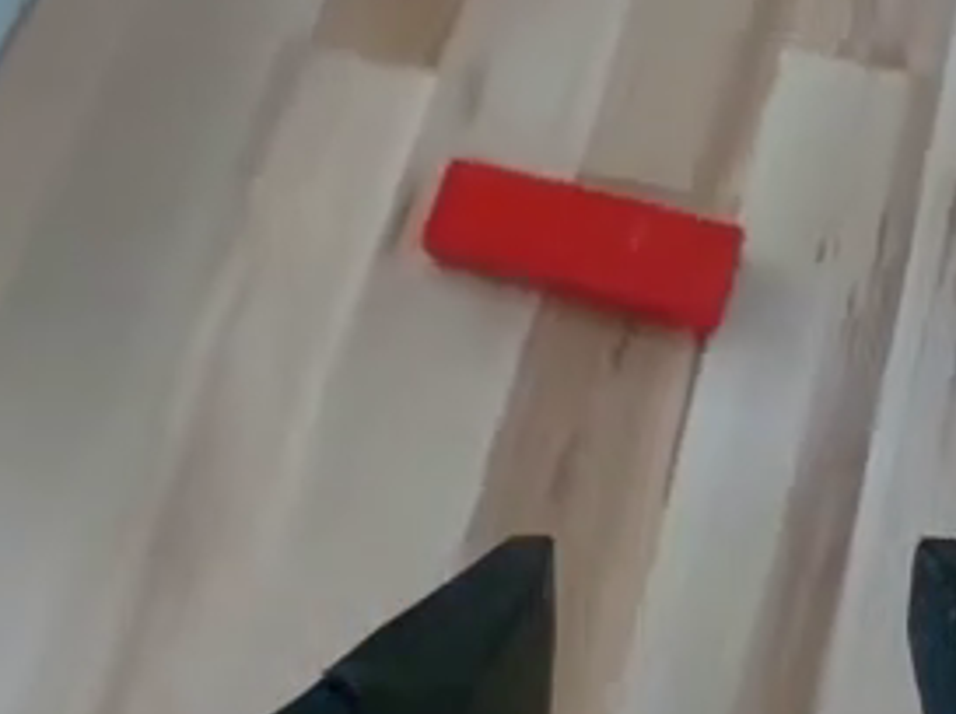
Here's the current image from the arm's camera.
Ignore everything else; how wide is the red bar at <614, 250>, in mm?
Answer:
Approx. 27 millimeters
What is the maximum extent of the red bar at <614, 250>, in mm?
Answer:
Approx. 75 millimeters
